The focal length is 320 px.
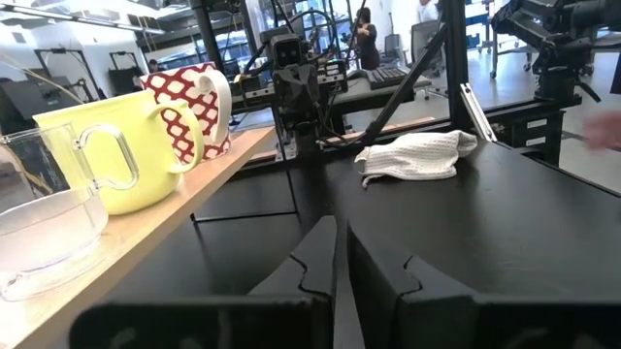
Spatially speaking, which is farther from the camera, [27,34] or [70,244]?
[27,34]

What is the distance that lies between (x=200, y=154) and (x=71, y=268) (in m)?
0.120

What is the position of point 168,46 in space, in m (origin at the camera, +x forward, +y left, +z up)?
(4.838, 2.249, 2.045)

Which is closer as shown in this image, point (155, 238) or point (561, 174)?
point (155, 238)

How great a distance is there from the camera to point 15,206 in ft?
0.541

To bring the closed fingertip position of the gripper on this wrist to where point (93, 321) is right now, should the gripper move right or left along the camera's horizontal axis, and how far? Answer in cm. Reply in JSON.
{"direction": "left", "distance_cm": 3.5}

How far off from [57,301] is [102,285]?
2.1 centimetres

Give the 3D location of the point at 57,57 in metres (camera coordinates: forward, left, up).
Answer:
(4.142, 3.409, 1.602)

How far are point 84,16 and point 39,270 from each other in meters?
5.690

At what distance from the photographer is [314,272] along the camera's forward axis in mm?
66

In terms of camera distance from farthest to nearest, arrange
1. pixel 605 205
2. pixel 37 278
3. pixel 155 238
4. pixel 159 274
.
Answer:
pixel 159 274 → pixel 605 205 → pixel 155 238 → pixel 37 278

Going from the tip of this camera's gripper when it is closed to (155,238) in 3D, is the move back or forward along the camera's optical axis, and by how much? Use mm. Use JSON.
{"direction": "forward", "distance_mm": 115}

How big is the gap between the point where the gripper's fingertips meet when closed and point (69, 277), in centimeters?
17.3

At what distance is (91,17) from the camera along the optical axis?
4411 millimetres

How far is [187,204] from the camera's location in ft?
0.873

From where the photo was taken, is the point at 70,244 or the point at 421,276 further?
the point at 70,244

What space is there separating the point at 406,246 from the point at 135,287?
0.370 m

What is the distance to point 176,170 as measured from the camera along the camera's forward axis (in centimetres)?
27.2

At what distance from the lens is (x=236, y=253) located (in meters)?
0.456

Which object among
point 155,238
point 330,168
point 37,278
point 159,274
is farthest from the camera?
point 330,168

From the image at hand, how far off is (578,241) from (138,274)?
1.834 ft

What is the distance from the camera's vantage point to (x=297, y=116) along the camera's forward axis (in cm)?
70.9

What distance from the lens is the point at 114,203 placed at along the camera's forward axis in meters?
0.256

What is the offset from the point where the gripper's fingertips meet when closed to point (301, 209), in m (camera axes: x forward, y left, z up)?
(0.427, 0.030, -0.036)

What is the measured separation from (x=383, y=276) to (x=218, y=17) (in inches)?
54.28

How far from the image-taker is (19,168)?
16.6 cm

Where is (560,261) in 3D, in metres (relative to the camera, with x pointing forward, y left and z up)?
(0.308, -0.246, -0.083)
